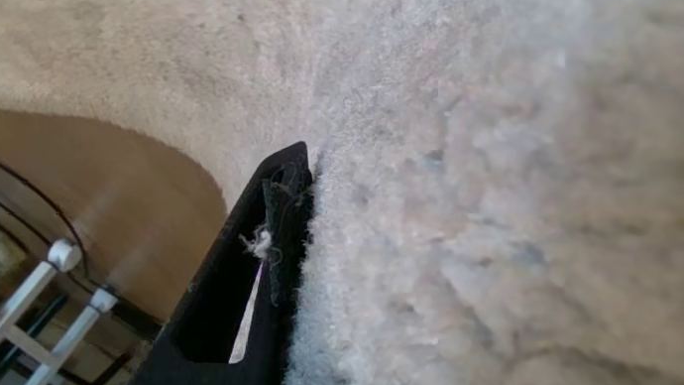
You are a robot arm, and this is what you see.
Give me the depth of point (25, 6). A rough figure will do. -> ~47 centimeters
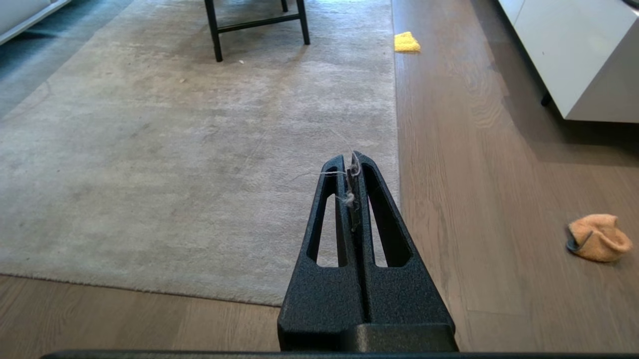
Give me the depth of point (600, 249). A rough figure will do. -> ~76 centimeters
